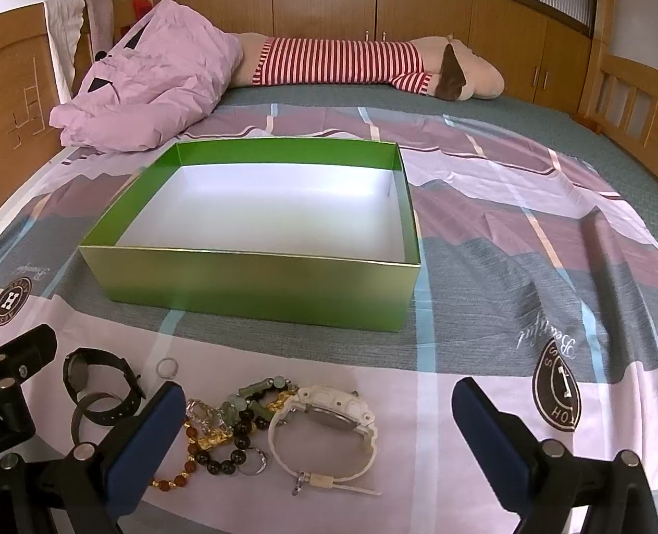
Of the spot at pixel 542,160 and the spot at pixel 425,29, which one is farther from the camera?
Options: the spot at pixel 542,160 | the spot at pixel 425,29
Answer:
the spot at pixel 425,29
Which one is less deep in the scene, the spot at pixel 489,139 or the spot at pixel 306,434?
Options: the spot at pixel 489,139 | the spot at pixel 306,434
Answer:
the spot at pixel 306,434
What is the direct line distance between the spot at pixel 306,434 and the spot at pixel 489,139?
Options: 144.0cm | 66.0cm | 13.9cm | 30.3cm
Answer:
66.0cm
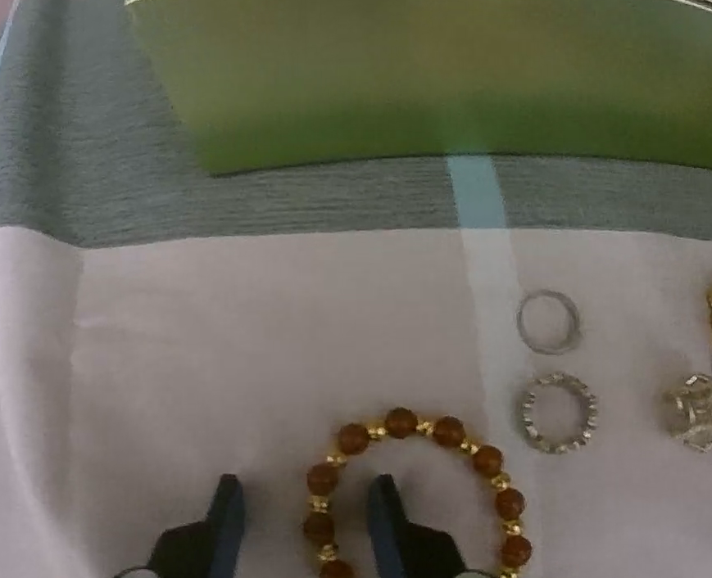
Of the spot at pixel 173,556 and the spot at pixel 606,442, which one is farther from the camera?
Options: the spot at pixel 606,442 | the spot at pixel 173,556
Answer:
the spot at pixel 606,442
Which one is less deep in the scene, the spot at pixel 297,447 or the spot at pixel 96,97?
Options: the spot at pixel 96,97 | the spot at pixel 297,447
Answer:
the spot at pixel 297,447
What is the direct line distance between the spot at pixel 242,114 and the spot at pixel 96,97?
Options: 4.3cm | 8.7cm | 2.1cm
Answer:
8.7cm
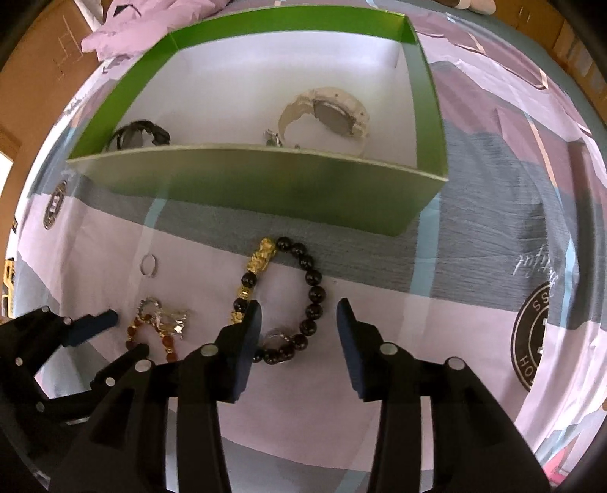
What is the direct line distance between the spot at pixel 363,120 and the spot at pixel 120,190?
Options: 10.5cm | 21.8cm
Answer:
21.8cm
